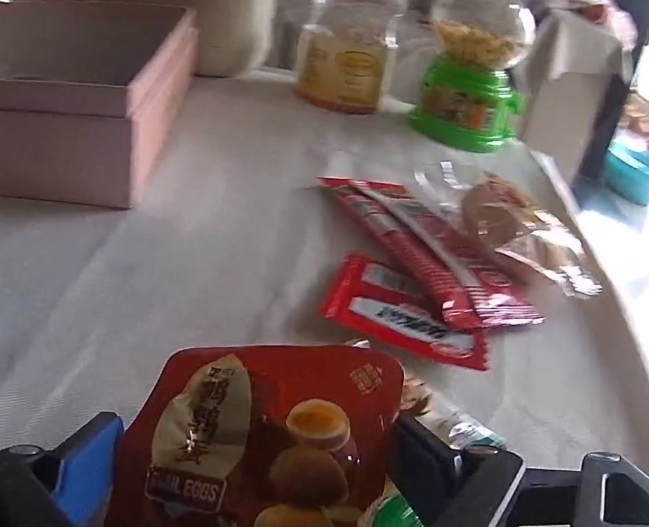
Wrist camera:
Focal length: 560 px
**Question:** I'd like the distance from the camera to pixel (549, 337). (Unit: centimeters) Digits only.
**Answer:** 26.4

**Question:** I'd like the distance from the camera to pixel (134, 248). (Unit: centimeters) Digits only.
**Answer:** 25.2

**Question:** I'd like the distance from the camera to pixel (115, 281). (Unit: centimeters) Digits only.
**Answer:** 23.0

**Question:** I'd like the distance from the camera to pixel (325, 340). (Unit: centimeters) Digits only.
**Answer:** 22.7

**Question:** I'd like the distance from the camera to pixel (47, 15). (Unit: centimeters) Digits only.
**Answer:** 38.3

